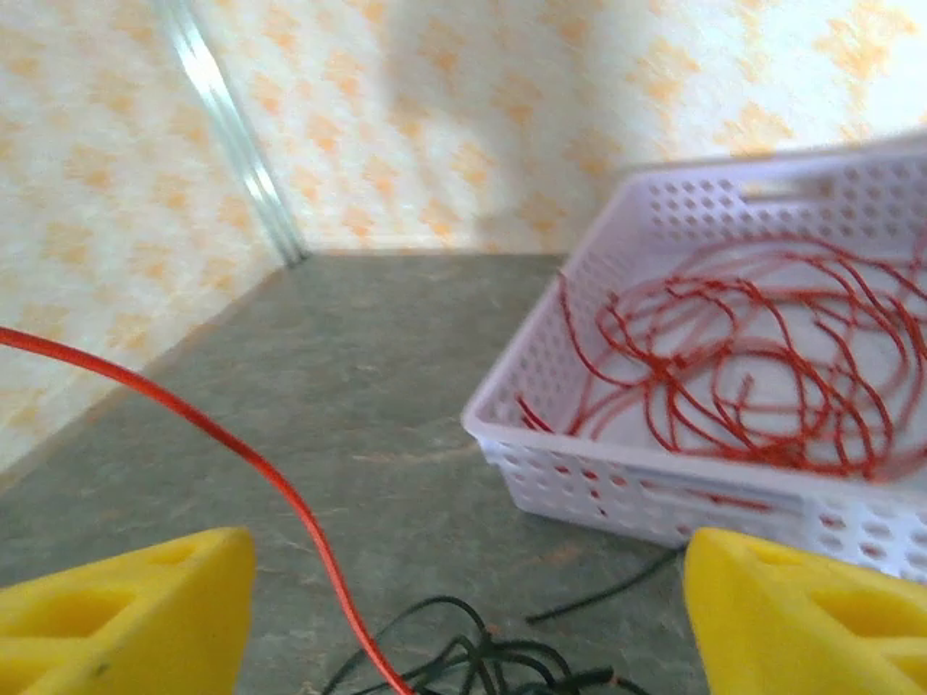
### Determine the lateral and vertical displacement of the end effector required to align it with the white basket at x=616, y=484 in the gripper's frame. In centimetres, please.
Right: 7.2cm, down: 11.1cm

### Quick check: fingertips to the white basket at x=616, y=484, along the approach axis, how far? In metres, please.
0.150m

